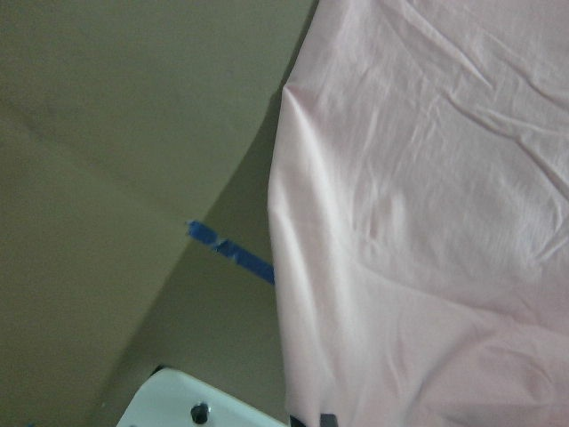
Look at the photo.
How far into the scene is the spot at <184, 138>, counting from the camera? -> approximately 255 millimeters
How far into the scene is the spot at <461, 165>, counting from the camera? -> approximately 276 millimeters
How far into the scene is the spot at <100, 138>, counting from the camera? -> approximately 248 millimeters
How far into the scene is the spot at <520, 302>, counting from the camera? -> approximately 292 millimeters
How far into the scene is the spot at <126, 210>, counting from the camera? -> approximately 254 millimeters
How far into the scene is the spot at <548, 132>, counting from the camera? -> approximately 283 millimeters
